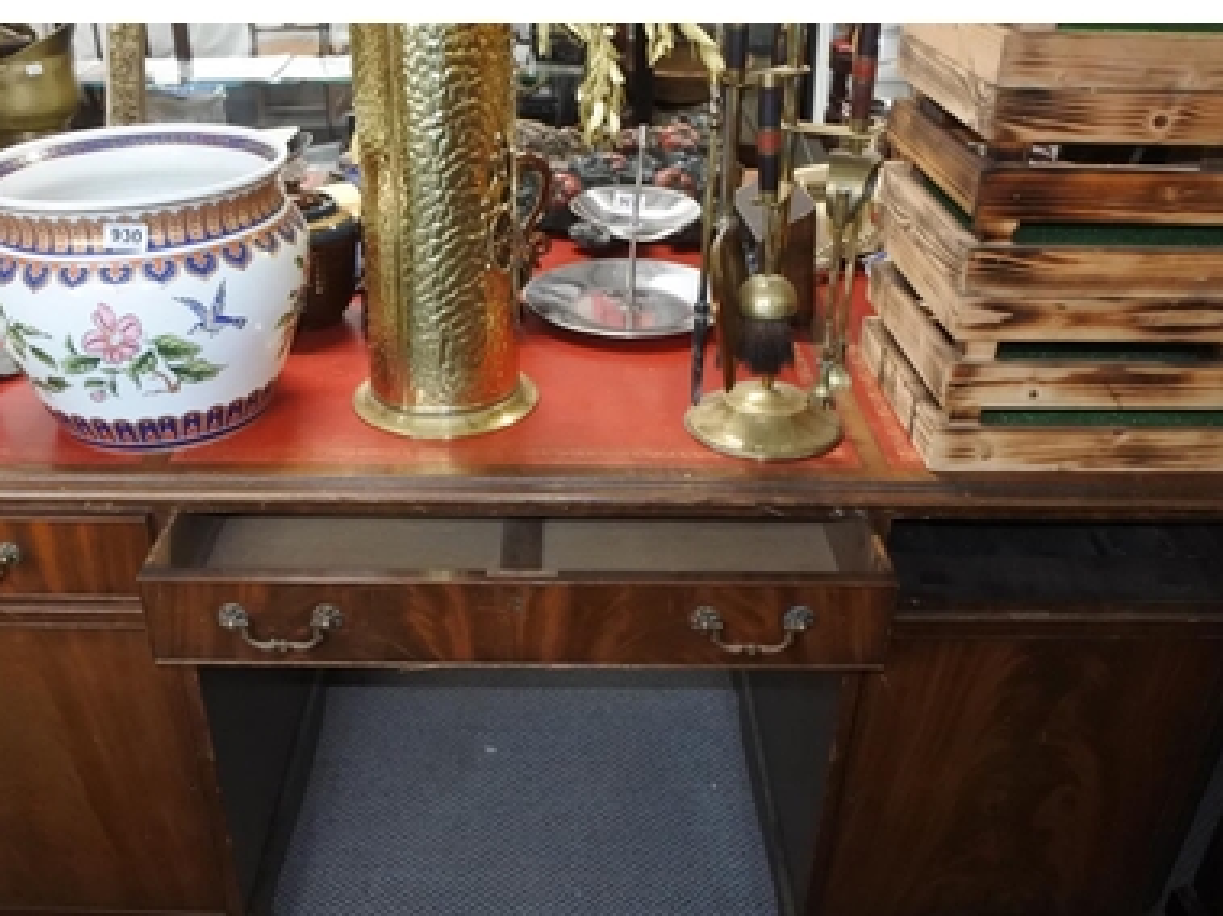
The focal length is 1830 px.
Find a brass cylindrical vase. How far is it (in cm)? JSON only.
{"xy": [440, 227], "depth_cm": 167.8}
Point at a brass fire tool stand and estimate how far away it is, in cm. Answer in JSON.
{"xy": [759, 295], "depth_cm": 166.0}
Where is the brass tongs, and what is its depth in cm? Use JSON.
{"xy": [847, 214], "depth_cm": 170.2}
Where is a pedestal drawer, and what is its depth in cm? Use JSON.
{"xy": [514, 595], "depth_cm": 163.4}
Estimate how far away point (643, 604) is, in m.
1.642
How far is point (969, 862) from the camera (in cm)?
196.2
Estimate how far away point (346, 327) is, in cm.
198.9
